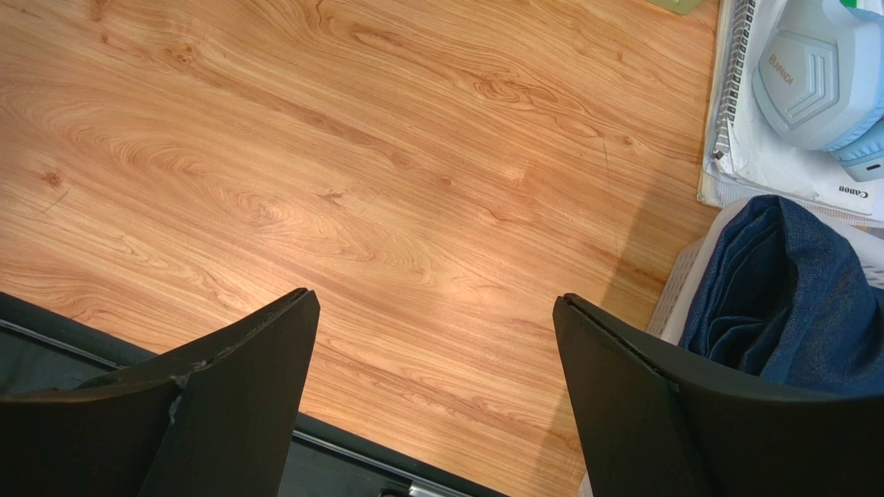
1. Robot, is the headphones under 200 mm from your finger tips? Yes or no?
no
